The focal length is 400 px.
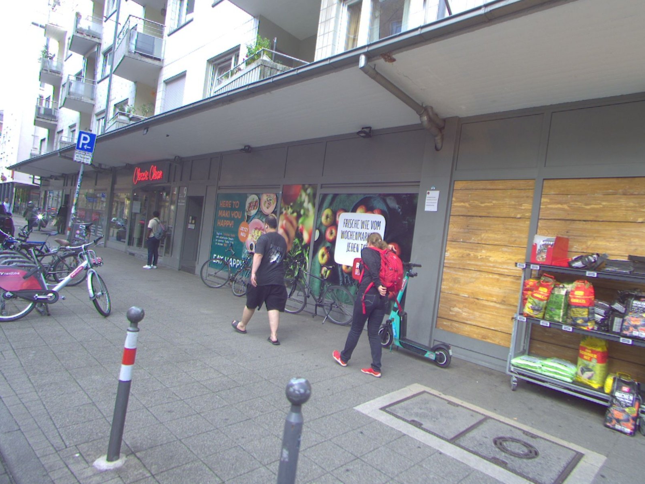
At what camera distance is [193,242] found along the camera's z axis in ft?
41.1

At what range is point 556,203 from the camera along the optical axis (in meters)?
4.88

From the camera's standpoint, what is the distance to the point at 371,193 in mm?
6975

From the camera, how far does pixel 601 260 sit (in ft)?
13.7

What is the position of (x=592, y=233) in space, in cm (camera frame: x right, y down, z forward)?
(318, -10, 458)

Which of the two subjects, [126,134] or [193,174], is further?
[193,174]

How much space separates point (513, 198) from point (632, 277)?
5.76 feet

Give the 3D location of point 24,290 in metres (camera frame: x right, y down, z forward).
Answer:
(-3.93, 0.62, 5.37)

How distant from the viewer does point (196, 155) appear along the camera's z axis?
11.9 m

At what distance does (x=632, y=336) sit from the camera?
3697mm

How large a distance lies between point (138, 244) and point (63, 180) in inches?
480

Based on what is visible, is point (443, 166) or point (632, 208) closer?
point (632, 208)

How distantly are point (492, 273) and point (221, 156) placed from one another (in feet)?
26.1

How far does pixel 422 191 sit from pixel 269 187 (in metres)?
4.18

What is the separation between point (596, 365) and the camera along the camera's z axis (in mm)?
4063

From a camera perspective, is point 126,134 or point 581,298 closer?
point 581,298

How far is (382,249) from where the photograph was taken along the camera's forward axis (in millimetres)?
4632

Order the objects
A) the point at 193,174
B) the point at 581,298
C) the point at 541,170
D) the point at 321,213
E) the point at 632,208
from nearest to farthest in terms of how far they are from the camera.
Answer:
the point at 581,298
the point at 632,208
the point at 541,170
the point at 321,213
the point at 193,174

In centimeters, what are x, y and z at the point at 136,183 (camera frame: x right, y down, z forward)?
(-691, -209, 1508)

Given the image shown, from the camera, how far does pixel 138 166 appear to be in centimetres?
1514

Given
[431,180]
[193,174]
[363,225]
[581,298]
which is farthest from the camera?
[193,174]

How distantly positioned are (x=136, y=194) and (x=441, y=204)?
51.8 ft

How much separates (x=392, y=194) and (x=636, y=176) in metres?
3.30
